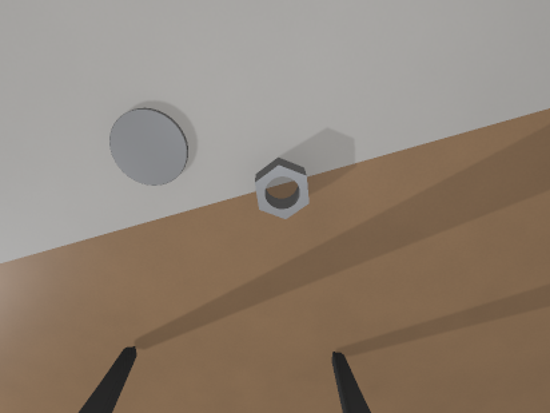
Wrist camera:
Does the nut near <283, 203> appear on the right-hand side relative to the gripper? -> yes
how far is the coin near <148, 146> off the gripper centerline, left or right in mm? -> left by 24mm
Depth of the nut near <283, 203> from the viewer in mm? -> 109mm
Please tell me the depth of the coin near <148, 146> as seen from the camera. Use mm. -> 104mm
